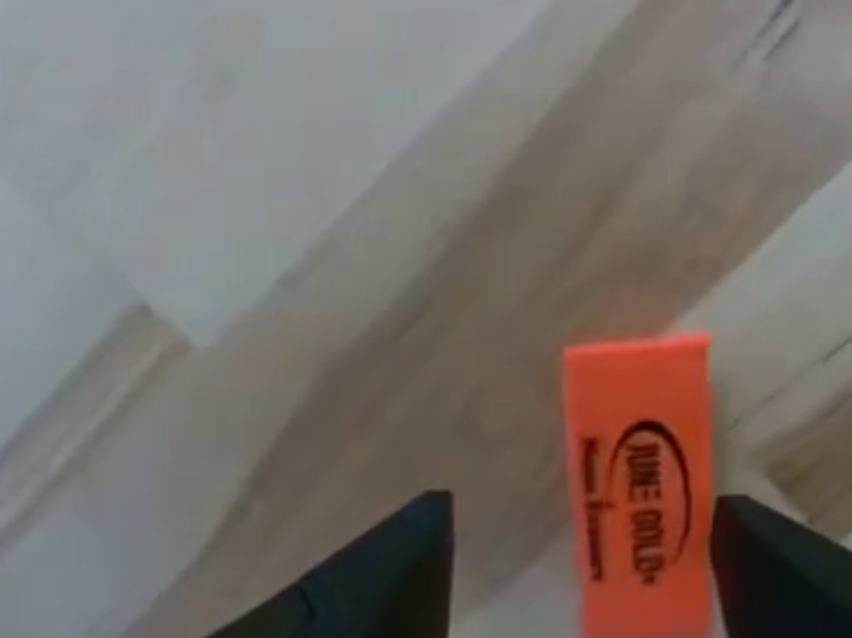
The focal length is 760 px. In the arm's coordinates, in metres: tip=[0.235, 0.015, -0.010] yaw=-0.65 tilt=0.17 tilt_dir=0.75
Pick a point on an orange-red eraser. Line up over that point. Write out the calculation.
Orange-red eraser: at (641, 492)
Where the gripper would land: (598, 531)
Error right in the picture ≈ 0.006 m
Error up in the picture ≈ 0.006 m
Picture right, in the arm's axes = (cos(yaw), sin(yaw)) = (cos(-0.65), sin(-0.65)) = (0.796, -0.605)
Picture up, in the arm's axes = (-sin(yaw), cos(yaw)) = (0.605, 0.796)
Move = error right × picture right + error up × picture up = 0.006 × (0.796, -0.605) + 0.006 × (0.605, 0.796) = (0.008, 0.001) m
Target = tip + move = (0.235, 0.015) + (0.008, 0.001) = (0.243, 0.016) m
Distance to move = √(0.008² + 0.001²) = 0.008 m
Lined up before moving (within 0.02 m)? 0.008 < 0.02, so yes
